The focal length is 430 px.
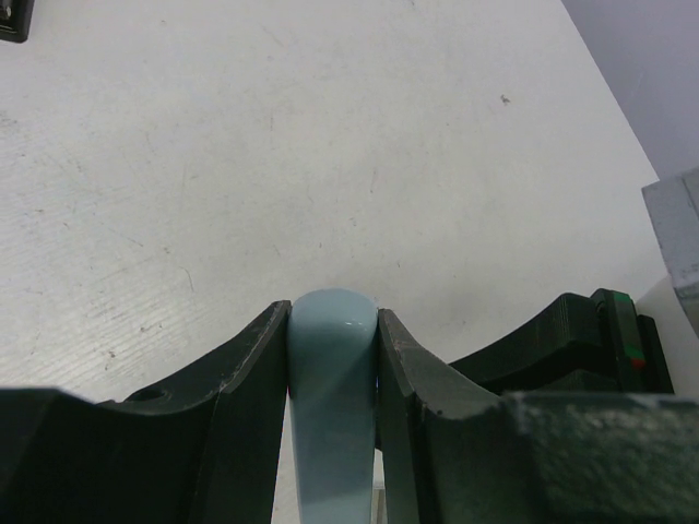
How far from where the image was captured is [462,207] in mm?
412

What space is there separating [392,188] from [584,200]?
0.247 metres

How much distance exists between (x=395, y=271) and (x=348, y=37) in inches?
8.87

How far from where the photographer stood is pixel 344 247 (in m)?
0.356

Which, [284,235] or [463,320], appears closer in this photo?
[284,235]

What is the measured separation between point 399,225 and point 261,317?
0.266 meters

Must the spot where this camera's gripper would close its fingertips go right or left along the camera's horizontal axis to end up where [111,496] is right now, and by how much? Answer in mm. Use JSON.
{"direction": "left", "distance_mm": 20}

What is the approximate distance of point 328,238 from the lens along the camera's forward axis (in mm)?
353

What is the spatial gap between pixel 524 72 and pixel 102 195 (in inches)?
17.86

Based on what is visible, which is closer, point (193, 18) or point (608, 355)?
point (608, 355)

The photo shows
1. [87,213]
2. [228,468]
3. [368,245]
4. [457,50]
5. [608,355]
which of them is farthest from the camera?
[457,50]

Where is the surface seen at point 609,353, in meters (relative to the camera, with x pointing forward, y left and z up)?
(0.135, -0.083, -0.027)

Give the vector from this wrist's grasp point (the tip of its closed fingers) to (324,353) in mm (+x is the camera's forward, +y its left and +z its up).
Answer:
(-23, 2, -8)

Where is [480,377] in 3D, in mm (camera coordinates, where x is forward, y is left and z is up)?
(168, -52, -43)

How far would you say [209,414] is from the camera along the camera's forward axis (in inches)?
2.57

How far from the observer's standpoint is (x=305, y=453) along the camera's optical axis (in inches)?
5.83

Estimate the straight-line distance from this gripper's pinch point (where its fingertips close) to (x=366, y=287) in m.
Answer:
0.208

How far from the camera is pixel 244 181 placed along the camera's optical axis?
335 millimetres

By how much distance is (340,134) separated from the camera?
37.6cm

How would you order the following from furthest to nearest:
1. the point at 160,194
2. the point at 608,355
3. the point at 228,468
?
the point at 160,194, the point at 608,355, the point at 228,468

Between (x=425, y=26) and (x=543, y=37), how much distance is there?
0.173 m

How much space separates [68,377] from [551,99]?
539 mm

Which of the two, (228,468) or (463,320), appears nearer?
(228,468)

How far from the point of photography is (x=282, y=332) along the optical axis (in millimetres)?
127

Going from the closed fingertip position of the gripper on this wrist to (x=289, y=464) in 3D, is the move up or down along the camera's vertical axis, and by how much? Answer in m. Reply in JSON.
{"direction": "down", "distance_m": 0.124}

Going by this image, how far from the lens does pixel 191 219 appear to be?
0.314 meters

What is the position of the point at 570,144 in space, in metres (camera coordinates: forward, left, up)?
(0.492, -0.258, 0.141)
